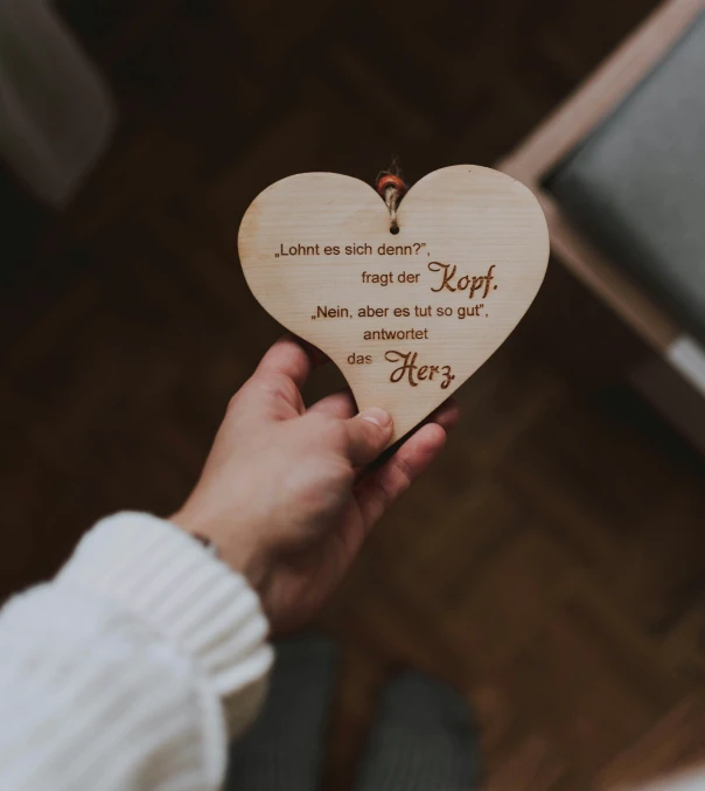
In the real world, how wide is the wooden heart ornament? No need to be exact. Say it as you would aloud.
One hundred thirty-four millimetres
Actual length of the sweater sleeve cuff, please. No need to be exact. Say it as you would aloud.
Ninety-three millimetres
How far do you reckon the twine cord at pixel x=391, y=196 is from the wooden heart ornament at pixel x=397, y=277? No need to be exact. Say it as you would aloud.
Thirty-six millimetres
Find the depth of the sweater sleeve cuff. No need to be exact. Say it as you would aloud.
Four hundred fifty-three millimetres
